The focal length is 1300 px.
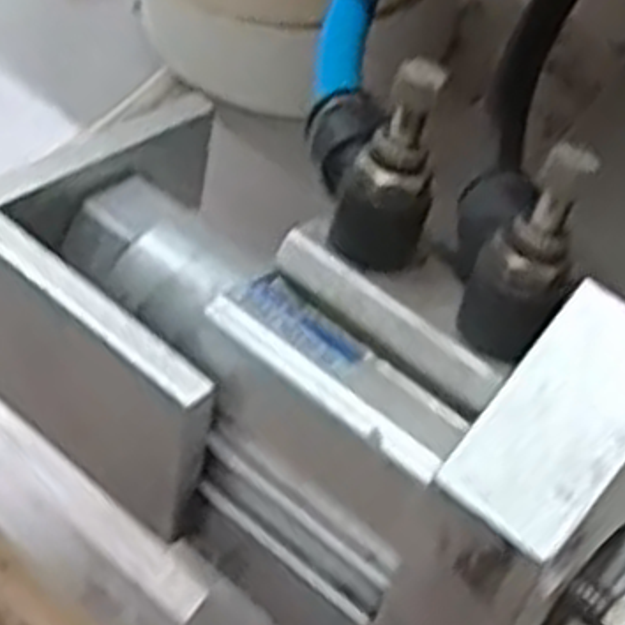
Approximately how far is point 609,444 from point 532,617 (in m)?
0.032

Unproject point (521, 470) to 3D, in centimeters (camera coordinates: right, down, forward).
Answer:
(2.9, 2.2, 17.8)

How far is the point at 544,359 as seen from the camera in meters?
0.182

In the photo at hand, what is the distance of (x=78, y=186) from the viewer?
0.241 metres

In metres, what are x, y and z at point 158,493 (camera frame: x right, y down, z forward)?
(-0.026, 0.030, 0.215)

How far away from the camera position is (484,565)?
0.180 meters

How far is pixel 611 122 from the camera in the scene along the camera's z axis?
26.3 centimetres

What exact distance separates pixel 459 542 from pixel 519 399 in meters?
0.022

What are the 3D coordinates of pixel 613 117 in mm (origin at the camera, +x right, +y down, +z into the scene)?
(61, -39, 263)

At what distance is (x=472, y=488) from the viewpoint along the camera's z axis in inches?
7.03

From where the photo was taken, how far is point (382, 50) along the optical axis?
32.7 cm

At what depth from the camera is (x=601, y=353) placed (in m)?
0.180

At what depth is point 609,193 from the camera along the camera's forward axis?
0.255 m

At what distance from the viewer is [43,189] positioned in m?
0.235
